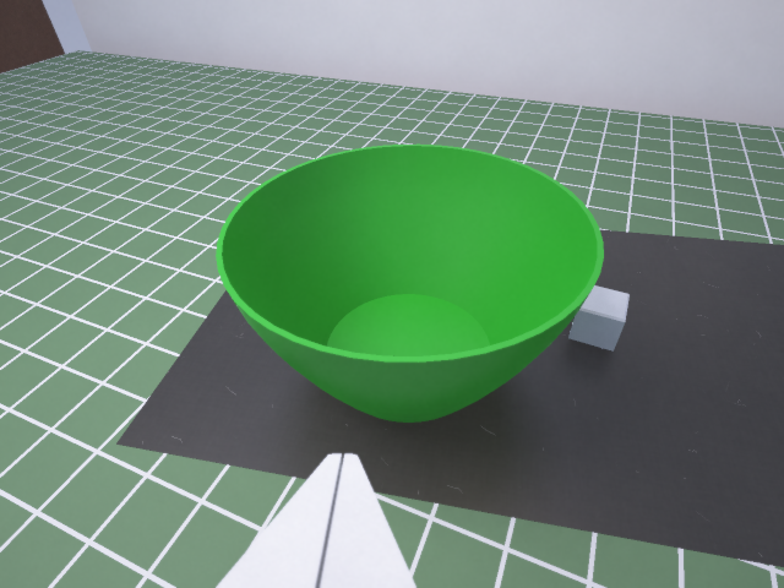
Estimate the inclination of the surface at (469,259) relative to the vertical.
26°

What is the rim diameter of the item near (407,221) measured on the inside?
7.8 in

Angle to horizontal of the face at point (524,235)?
69°

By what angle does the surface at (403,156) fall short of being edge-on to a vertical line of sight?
10°

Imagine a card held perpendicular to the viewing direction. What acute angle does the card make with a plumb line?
41°

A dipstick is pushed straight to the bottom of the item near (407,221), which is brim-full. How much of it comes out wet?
4.0 in

